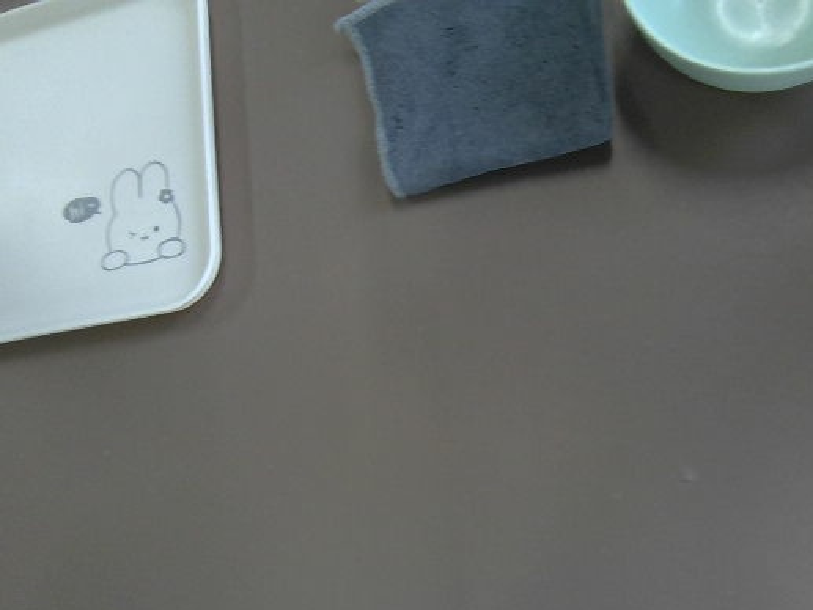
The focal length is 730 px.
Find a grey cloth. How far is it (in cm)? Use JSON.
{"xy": [480, 85], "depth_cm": 38.8}
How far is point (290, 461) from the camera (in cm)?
39.9
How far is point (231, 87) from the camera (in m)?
0.438
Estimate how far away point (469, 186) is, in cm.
39.2
